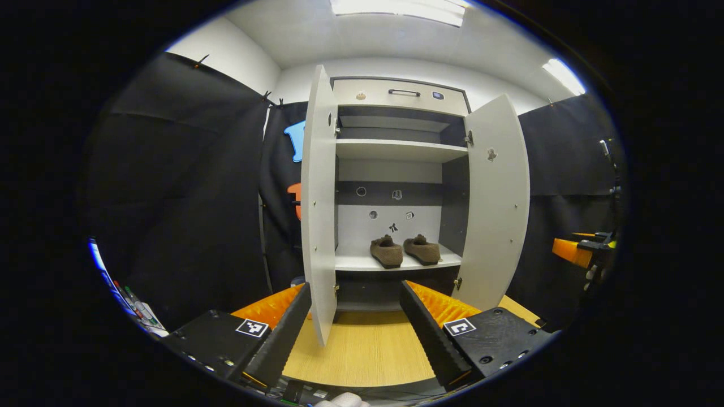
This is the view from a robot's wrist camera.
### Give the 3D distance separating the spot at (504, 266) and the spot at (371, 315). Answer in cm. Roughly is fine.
55 cm

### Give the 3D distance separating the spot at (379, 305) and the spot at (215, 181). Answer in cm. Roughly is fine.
96 cm

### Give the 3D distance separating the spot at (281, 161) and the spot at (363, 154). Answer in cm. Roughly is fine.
62 cm

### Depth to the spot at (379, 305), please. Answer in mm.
569 mm

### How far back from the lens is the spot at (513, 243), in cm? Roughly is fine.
31 cm

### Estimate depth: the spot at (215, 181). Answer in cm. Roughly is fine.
67 cm

